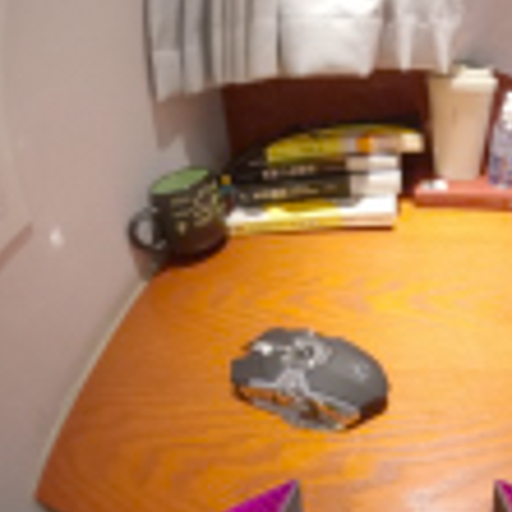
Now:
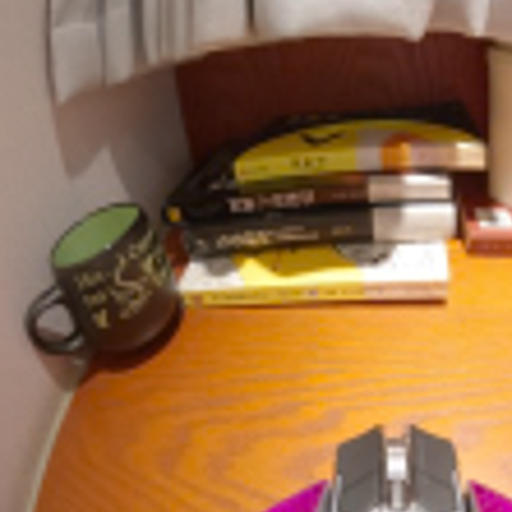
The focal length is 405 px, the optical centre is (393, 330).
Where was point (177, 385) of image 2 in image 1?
[224, 270]
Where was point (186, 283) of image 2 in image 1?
[232, 219]
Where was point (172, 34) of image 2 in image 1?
[235, 68]
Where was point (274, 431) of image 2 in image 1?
[282, 285]
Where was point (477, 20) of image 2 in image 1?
[404, 61]
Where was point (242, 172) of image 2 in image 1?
[271, 155]
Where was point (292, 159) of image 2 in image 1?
[302, 147]
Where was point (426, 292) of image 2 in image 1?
[380, 222]
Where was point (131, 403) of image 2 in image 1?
[192, 281]
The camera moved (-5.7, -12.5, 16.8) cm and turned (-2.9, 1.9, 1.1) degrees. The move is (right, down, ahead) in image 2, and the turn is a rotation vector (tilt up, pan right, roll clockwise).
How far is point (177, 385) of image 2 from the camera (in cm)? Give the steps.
Match in image 1: (224, 270)
Lens distortion: too large to triangulate
Depth ≈ 25.2 cm
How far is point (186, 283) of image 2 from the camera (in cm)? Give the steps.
Match in image 1: (232, 219)
Lens distortion: too large to triangulate
Depth ≈ 29.8 cm
